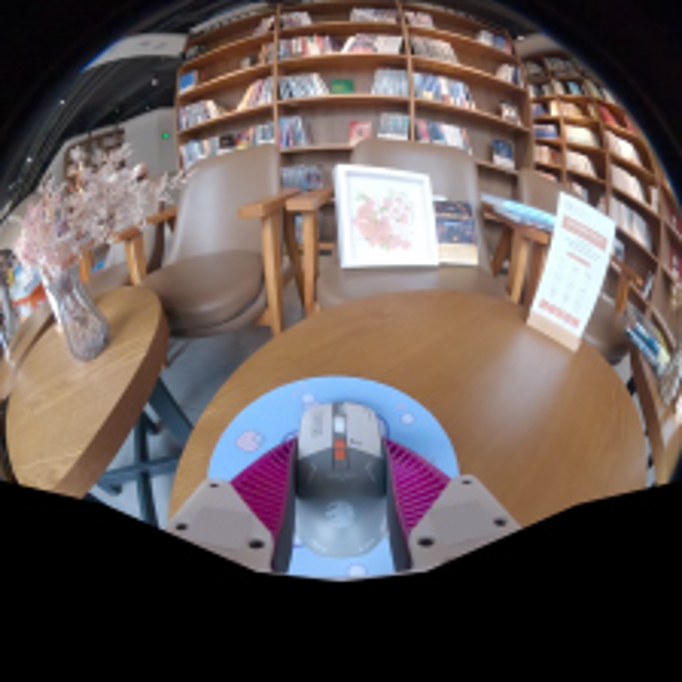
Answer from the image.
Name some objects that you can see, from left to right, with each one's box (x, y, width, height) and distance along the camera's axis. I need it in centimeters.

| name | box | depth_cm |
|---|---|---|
| brown leather chair | [143, 143, 152, 195] | 72.7 |
| blue round mouse pad | [207, 378, 253, 200] | 22.9 |
| brown leather chair | [317, 137, 188, 171] | 72.2 |
| white framed flower picture | [335, 164, 103, 104] | 67.4 |
| book | [350, 122, 21, 24] | 143.0 |
| book | [378, 113, 33, 27] | 121.3 |
| book | [432, 198, 46, 67] | 72.4 |
| book | [493, 140, 22, 30] | 121.0 |

